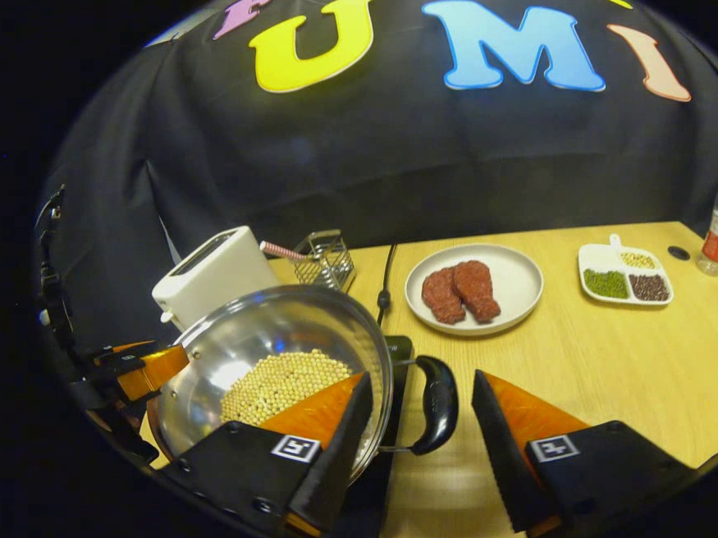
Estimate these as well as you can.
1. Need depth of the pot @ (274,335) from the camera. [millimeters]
286
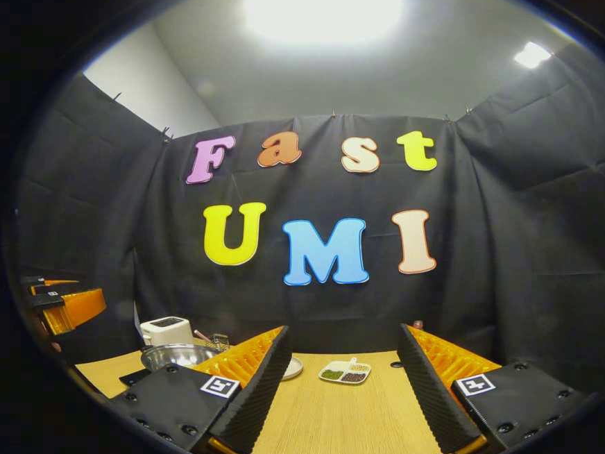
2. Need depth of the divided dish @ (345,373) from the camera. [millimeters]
585
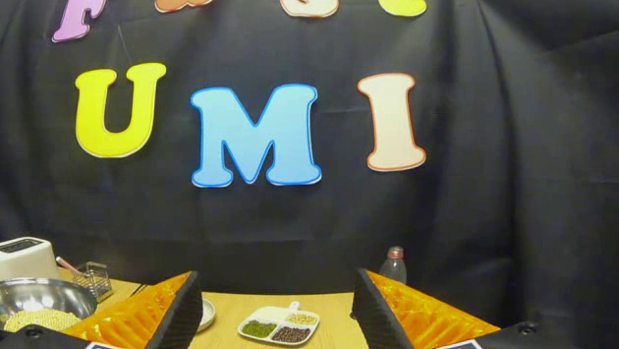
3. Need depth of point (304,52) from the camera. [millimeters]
859
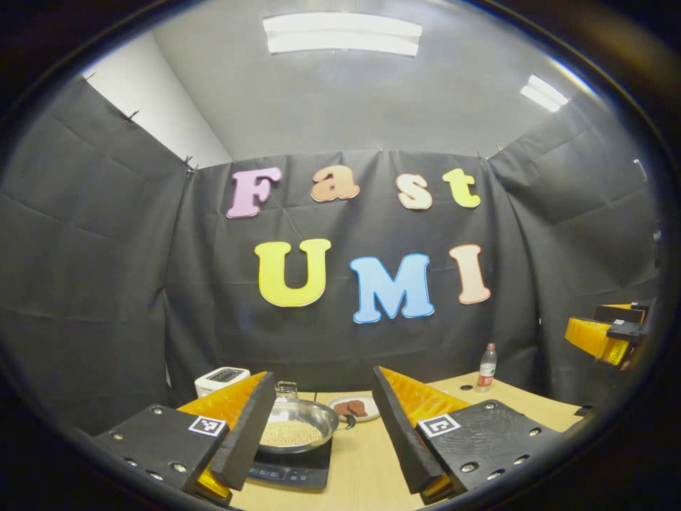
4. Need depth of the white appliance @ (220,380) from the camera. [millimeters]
564
